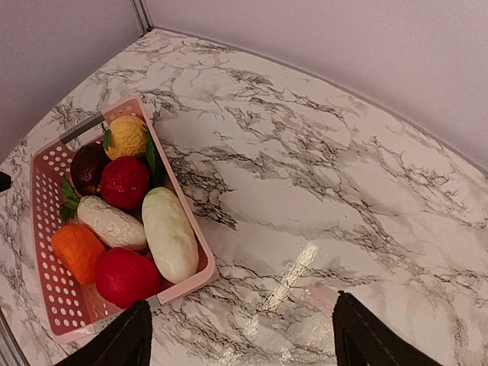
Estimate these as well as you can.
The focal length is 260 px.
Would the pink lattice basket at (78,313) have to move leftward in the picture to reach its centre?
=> no
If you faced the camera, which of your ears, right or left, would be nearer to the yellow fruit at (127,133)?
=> right
